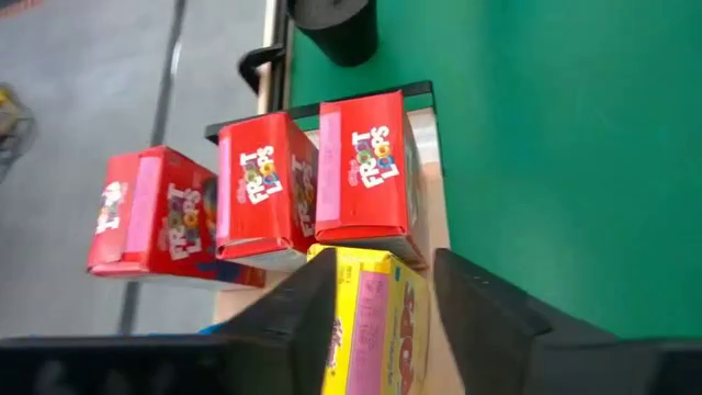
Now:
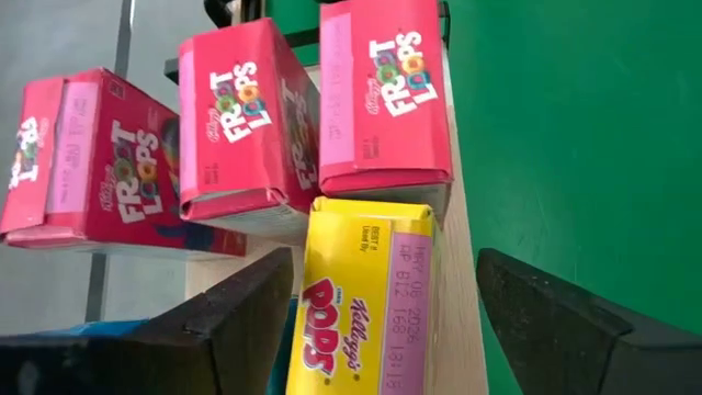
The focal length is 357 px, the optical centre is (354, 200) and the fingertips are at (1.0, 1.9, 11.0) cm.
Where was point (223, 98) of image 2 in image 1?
[249, 171]
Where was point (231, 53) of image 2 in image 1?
[256, 139]
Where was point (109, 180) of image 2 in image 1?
[165, 228]
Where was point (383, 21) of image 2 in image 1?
[362, 118]
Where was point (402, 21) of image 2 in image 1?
[375, 118]
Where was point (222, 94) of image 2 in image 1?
[248, 169]
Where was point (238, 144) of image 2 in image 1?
[259, 205]
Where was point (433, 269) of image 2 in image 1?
[392, 297]
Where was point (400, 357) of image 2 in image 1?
[364, 359]
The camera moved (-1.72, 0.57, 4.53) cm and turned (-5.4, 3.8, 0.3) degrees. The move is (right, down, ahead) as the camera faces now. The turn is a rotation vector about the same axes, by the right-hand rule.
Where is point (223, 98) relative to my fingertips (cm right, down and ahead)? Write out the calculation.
Same point in image 1: (249, 171)
Lens distortion: small
Without the rotation = (249, 171) rotated by (5.4, -3.8, -0.3) degrees = (221, 136)
Parallax in y = 136 - 98 = 38 px
Pixels from centre = 136 - 200 = -64 px
Depth = (focal length * move down - pixels from centre * move ahead) / parallax = (357 * 0.57 - (-64) * 4.53) / 38 = (203.49 - (-289.92)) / 38 = 493.41 / 38 = 13.0 cm
Right of the camera = (x - centre x) * depth / focal length = (223 - 354) * 13.0 / 357 = -4.8 cm
Down from the camera = (y - centre y) * depth / focal length = (98 - 200) * 13.0 / 357 = -3.7 cm
From the fingertips = (right, down, depth) - fingertips = (-4.8, -3.7, 13.0) - (1.0, 1.9, 11.0) = (-5.8, -5.6, 2.0) cm
Would the fingertips close on that exact spot? no
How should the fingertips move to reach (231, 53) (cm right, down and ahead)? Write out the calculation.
Same point in image 1: (256, 139)
Lens distortion: small
Without the rotation = (256, 139) rotated by (5.4, -3.8, -0.3) degrees = (227, 103)
Parallax in y = 103 - 53 = 50 px
Pixels from centre = 103 - 200 = -97 px
Depth = (focal length * move down - pixels from centre * move ahead) / parallax = (357 * 0.57 - (-97) * 4.53) / 50 = (203.49 - (-439.41)) / 50 = 642.9 / 50 = 12.9 cm
Right of the camera = (x - centre x) * depth / focal length = (231 - 354) * 12.9 / 357 = -4.4 cm
Down from the camera = (y - centre y) * depth / focal length = (53 - 200) * 12.9 / 357 = -5.3 cm
From the fingertips = (right, down, depth) - fingertips = (-4.4, -5.3, 12.9) - (1.0, 1.9, 11.0) = (-5.4, -7.2, 1.9) cm
Would the fingertips close on that exact spot? no
